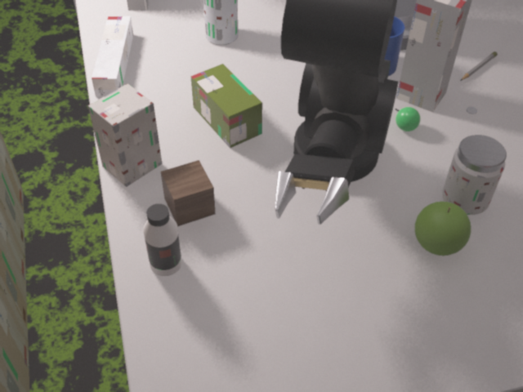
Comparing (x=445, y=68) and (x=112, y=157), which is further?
(x=445, y=68)

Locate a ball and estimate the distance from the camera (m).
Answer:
(408, 119), 1.150 m

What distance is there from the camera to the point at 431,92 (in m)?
1.19

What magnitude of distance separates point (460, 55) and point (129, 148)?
0.70m

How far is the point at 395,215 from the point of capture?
1054 millimetres

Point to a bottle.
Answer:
[162, 241]

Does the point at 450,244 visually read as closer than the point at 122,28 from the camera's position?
Yes

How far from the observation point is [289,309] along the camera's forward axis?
0.94m

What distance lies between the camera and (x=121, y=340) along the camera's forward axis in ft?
5.50

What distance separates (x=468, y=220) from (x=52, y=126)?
5.219ft

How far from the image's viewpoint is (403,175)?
1111 mm

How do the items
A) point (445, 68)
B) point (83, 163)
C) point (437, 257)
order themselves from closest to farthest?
1. point (437, 257)
2. point (445, 68)
3. point (83, 163)

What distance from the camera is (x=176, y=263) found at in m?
0.96

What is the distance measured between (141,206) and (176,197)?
97mm

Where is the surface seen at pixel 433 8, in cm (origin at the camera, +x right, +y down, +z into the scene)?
(27.7, -30.2, 107.8)

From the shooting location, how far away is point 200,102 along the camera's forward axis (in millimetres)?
1174

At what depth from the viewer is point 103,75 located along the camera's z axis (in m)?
1.21

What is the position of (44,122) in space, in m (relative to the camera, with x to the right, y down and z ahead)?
(-0.715, -0.244, 2.207)

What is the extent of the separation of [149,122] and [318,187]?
0.31 meters
